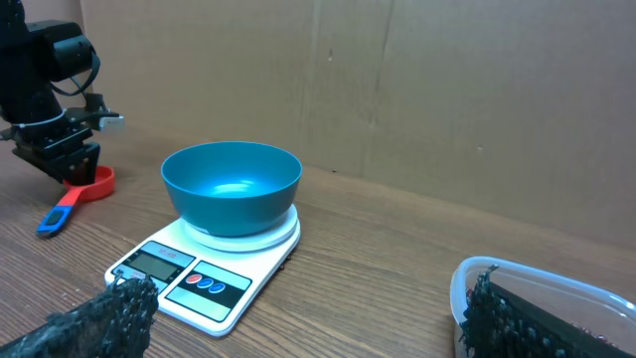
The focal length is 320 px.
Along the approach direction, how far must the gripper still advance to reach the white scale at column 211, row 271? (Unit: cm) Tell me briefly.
Something like 19.5cm.
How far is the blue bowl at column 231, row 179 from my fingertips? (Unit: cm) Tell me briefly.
That's about 38.5cm.
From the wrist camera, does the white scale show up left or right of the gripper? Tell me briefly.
Pretty sure it's left.
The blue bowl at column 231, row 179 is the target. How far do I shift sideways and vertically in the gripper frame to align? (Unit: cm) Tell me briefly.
Shift 12.2cm left and 12.2cm down.
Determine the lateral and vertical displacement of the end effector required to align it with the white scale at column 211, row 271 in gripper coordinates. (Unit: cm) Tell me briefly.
Move the gripper 11.1cm left and 16.1cm down.
